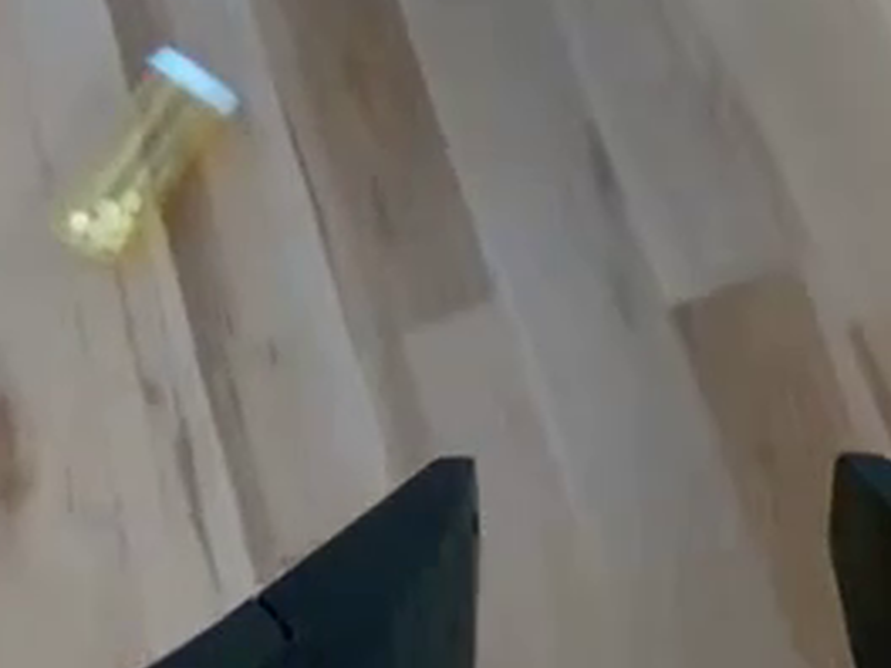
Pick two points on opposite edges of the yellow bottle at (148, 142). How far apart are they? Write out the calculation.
Actual span ≈ 6.8 cm
Edges: (70, 246), (205, 69)
Span in the image = √((205 − 70)² + (246 − 69)²) = 223 px
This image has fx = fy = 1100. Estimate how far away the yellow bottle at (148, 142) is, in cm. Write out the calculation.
Distance = focal length × actual span / span in the image = 1100 × 6.8 / 223 = 33.5 cm
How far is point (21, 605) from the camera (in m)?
0.30
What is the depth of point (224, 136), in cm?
33.0
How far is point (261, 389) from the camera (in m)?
0.31
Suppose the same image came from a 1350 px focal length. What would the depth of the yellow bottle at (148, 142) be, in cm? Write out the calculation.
Distance = focal length × actual span / span in the image = 1350 × 6.8 / 223 = 41.2 cm
